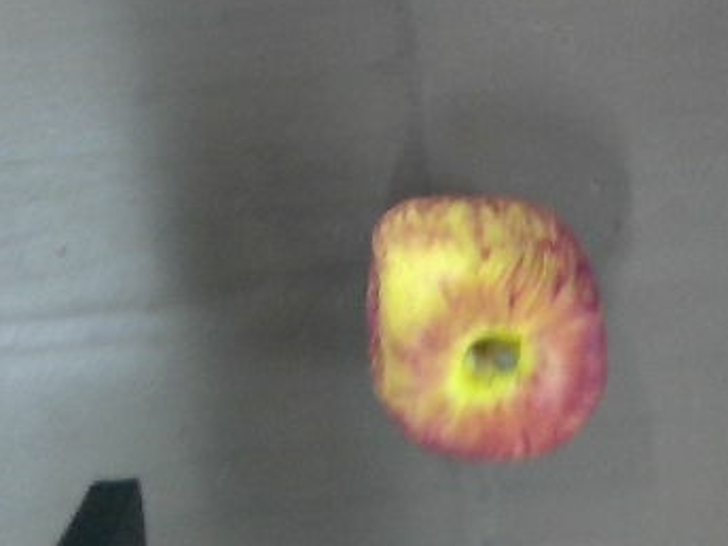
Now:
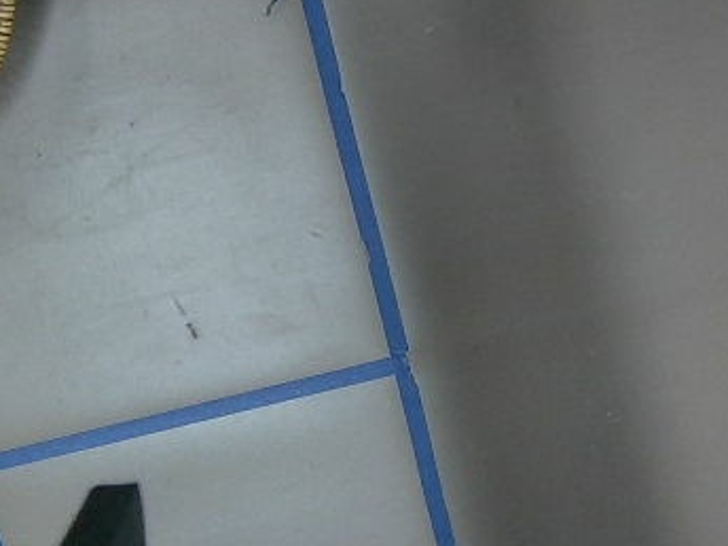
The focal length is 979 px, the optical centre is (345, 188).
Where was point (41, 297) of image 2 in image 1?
out of view
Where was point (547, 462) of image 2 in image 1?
out of view
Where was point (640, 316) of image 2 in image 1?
out of view
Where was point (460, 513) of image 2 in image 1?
out of view
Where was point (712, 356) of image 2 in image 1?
out of view
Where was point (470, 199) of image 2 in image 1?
out of view
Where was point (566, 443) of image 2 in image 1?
out of view
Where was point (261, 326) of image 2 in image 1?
out of view
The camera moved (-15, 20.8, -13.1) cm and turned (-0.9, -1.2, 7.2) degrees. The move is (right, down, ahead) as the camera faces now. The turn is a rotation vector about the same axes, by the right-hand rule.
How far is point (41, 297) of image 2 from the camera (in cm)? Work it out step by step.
In image 1: out of view, so can't triangulate
Estimated depth ~ 48.9 cm
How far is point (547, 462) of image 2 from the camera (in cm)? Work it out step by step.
In image 1: out of view, so can't triangulate
Estimated depth ~ 51.2 cm
